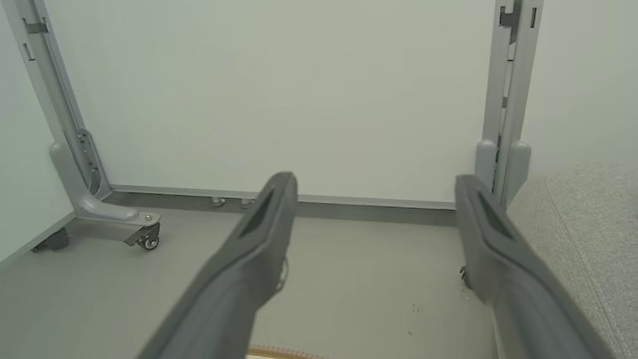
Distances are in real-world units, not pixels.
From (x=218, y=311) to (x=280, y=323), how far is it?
0.70m

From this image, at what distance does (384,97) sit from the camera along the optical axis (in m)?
0.80

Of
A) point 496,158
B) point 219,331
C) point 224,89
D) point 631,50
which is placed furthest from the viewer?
point 224,89

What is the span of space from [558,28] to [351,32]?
1.238ft

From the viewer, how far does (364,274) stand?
32.23 inches

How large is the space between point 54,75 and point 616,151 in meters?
1.21

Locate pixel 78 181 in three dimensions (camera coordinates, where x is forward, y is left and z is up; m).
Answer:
(0.957, 0.544, -0.003)

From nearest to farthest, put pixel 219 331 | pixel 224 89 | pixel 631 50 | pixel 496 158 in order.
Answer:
1. pixel 219 331
2. pixel 631 50
3. pixel 496 158
4. pixel 224 89

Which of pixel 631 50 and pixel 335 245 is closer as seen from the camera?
pixel 631 50

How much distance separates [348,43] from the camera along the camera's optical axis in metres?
0.76

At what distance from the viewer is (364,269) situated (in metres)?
0.83

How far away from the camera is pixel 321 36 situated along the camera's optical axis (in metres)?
0.77

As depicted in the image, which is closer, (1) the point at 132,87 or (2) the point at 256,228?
(2) the point at 256,228

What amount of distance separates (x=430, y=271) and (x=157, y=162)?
697 millimetres

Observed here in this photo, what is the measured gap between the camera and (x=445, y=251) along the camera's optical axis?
844mm

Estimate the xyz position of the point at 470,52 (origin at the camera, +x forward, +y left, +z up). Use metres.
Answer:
(0.712, -0.285, 0.239)

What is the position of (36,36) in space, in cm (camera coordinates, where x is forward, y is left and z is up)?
(87.3, 60.1, 30.6)

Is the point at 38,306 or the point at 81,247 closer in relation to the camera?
the point at 38,306

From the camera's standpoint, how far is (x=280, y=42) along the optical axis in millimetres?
796

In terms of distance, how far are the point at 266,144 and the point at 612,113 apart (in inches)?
28.03

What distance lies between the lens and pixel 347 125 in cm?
84.7

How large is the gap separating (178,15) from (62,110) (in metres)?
0.37

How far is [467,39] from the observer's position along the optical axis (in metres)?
0.70
